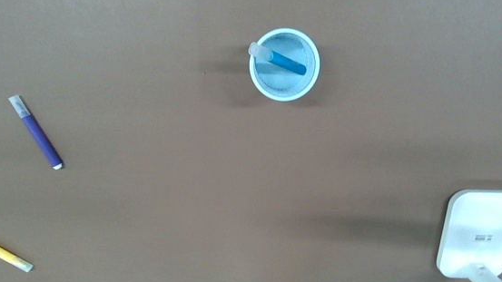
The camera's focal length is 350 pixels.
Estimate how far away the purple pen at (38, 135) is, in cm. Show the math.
True size ≈ 13.3 cm
Edges: (13, 96), (59, 168)
Size in the image = √((59 − 13)² + (168 − 96)²) = 85 px
Distance = focal length × true size / size in the image = 350 × 13.3 / 85 = 54.8 cm
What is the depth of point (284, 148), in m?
0.583
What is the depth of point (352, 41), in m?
0.527
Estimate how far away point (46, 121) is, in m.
0.578
